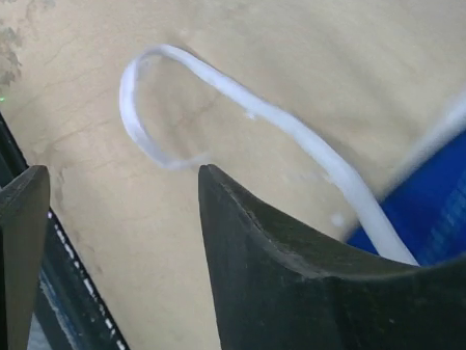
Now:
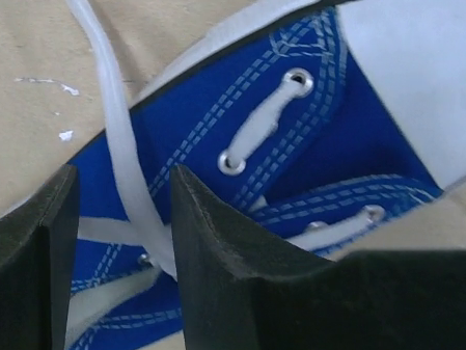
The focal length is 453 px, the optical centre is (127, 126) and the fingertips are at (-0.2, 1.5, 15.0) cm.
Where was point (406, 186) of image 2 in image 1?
out of view
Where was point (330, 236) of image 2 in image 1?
out of view
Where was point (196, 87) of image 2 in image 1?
[447, 162]
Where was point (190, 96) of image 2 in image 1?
[443, 171]
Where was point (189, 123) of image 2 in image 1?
[445, 194]
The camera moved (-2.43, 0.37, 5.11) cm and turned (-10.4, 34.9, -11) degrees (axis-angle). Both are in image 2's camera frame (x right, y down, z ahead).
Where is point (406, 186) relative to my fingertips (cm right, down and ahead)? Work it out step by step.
In image 1: out of view, so can't triangulate
Depth by eye ~ 13.9 cm
Right of the camera ~ 8.7 cm
Down from the camera ~ 1.9 cm
From the fingertips = (right, down, depth) - fingertips = (8.7, 1.9, 13.9) - (-0.2, 1.5, 15.0) = (8.9, 0.4, -1.1) cm
Between the fingers? no
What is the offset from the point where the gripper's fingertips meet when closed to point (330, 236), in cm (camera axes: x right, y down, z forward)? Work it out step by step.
In image 1: out of view, so can't triangulate
Depth by eye ~ 14.4 cm
Right of the camera = (x - centre x) * depth / focal length = (330 - 127) * 14.4 / 453 = 6.5 cm
Down from the camera = (y - centre y) * depth / focal length = (236 - 126) * 14.4 / 453 = 3.5 cm
From the fingertips = (right, down, depth) - fingertips = (6.5, 3.5, 14.4) - (-0.2, 1.5, 15.0) = (6.7, 2.0, -0.6) cm
Between the fingers? no
